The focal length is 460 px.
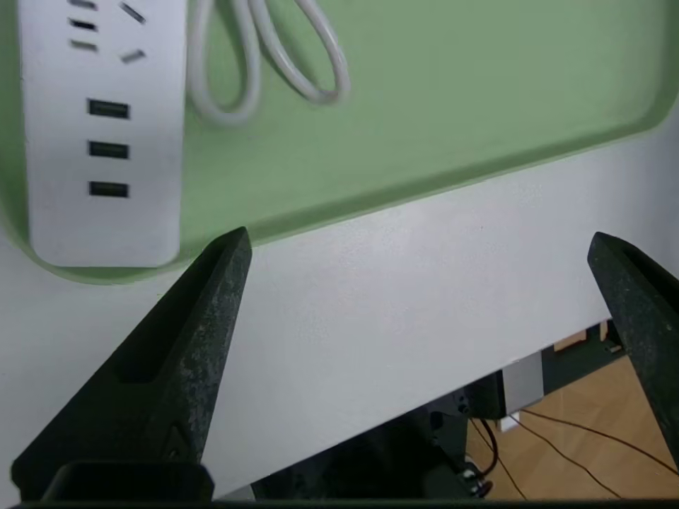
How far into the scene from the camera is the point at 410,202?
252 mm

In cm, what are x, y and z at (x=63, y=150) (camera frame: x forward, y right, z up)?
(16.5, -9.4, 3.6)

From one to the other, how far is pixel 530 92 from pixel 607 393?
1.55 meters

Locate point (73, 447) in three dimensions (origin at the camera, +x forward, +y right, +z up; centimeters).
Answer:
(6.7, -3.7, -2.7)

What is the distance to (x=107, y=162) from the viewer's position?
0.17 m

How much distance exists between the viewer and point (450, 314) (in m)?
0.28

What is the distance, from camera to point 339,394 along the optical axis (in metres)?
0.27

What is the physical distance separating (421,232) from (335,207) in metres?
0.06

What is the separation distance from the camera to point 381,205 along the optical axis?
23.2 cm

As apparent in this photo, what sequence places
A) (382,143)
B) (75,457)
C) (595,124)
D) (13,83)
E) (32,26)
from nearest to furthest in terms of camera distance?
(75,457) → (32,26) → (13,83) → (382,143) → (595,124)

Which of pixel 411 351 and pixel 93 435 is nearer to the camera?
pixel 93 435

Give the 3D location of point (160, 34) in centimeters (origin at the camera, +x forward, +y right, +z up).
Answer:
(16.4, -6.2, 7.6)

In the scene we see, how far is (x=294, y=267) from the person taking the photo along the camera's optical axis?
240 mm

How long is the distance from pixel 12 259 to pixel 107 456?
6.61 inches

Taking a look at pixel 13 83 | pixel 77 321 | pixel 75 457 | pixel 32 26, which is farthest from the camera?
pixel 77 321

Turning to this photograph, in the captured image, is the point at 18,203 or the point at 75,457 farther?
the point at 18,203

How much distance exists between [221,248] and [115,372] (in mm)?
40

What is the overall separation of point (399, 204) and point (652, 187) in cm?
21.8

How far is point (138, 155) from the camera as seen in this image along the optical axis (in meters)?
0.17

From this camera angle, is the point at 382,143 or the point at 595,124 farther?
the point at 595,124

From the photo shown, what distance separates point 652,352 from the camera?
88mm

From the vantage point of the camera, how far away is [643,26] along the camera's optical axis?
10.70 inches

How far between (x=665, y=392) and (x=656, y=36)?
29.4cm
